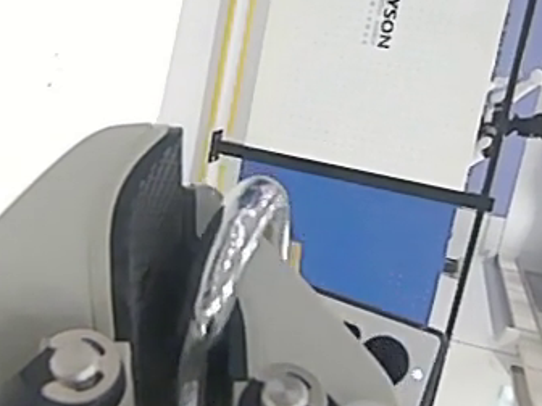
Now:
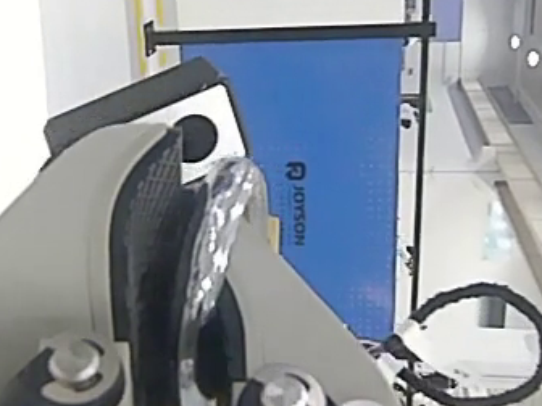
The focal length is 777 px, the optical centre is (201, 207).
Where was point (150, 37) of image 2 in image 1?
[216, 146]
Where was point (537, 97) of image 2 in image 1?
out of view
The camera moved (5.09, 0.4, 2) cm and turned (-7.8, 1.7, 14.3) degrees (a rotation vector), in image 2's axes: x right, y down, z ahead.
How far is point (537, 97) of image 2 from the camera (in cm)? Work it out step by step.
Same point in image 1: out of view, so can't triangulate
Depth ≈ 725.1 cm
